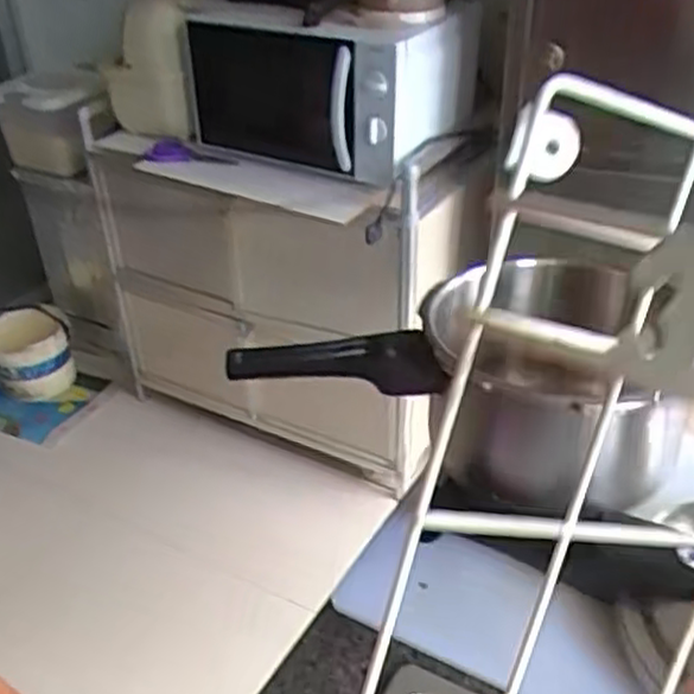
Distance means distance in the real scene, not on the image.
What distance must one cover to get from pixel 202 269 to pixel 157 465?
54.7 centimetres

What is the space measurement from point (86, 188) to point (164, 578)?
956 millimetres

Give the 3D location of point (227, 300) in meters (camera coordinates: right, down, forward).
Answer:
(-0.261, -0.100, 1.768)

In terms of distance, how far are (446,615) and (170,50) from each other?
4.680 ft

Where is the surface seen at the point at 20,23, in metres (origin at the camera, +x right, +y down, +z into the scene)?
(-0.898, -0.889, 2.252)

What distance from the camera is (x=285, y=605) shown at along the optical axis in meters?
1.578

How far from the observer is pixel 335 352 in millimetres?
633

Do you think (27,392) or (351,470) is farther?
(27,392)

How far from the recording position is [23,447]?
2.049 metres

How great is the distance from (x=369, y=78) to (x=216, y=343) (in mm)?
721

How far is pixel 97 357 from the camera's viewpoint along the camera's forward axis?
7.544 ft

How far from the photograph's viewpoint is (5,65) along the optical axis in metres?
2.275

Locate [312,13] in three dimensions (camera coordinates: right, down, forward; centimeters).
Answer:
(-6.3, -59.2, 148.8)

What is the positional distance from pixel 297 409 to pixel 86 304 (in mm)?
796

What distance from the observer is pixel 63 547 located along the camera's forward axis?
1.869 meters

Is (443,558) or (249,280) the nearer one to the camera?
(443,558)

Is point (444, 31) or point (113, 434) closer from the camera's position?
point (444, 31)

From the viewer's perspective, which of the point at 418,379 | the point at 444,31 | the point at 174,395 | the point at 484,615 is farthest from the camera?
the point at 174,395

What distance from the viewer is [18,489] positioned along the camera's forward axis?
198.3 cm

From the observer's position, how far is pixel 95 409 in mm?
2142

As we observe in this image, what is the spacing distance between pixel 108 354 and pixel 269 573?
95.1 cm

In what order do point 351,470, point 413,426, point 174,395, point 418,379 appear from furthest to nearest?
1. point 174,395
2. point 351,470
3. point 413,426
4. point 418,379

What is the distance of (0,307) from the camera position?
2.278 metres
